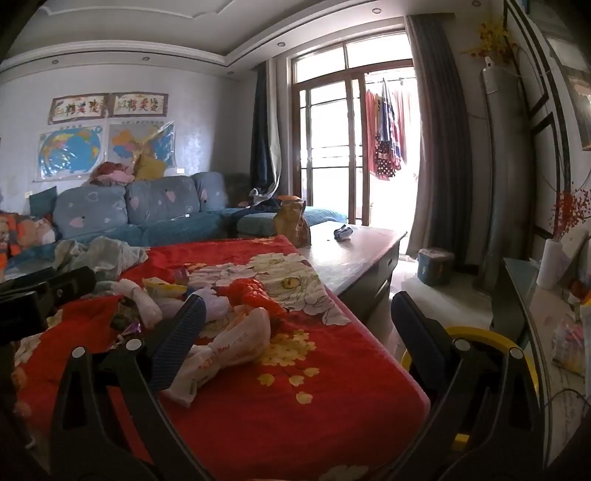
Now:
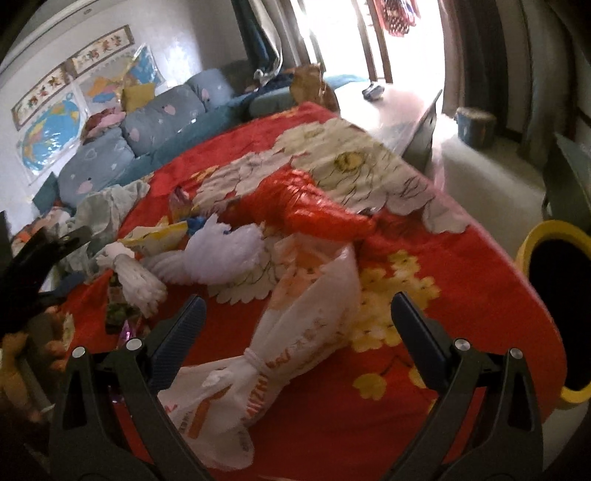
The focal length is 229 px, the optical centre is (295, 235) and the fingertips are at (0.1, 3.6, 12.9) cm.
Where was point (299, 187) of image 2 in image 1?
[254, 288]
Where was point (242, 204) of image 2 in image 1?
[219, 289]
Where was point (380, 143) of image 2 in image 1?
[316, 275]
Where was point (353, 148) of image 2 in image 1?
[296, 276]
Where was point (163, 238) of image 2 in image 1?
[169, 290]
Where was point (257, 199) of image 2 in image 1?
[229, 289]
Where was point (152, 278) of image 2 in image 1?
[158, 308]
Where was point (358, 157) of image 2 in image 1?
[297, 281]
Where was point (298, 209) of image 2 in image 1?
[249, 296]
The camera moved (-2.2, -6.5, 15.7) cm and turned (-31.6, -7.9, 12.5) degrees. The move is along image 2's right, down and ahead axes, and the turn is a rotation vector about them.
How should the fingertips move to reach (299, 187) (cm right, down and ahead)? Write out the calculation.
Match in image 1: (254, 288)
Lens distortion: too large to triangulate
Estimated depth ~ 20.0 cm
Right of the camera = (x - centre x) * depth / focal length = (299 - 295) * 20.0 / 229 = 0.3 cm
Down from the camera = (y - centre y) * depth / focal length = (187 - 235) * 20.0 / 229 = -4.2 cm
Offset = (right, down, depth) - fingertips = (0.3, -4.2, 20.0) - (0.1, 3.6, 12.9) = (0.2, -7.8, 7.1) cm
Between the fingers? no
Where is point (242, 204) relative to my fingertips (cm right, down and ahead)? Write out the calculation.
Match in image 1: (219, 289)
Lens distortion: too large to triangulate
Estimated depth ~ 24.6 cm
Right of the camera ~ -5.9 cm
Down from the camera ~ -3.4 cm
Offset = (right, down, depth) - fingertips = (-5.9, -3.4, 24.6) - (0.1, 3.6, 12.9) = (-6.0, -7.0, 11.7) cm
Between the fingers? no
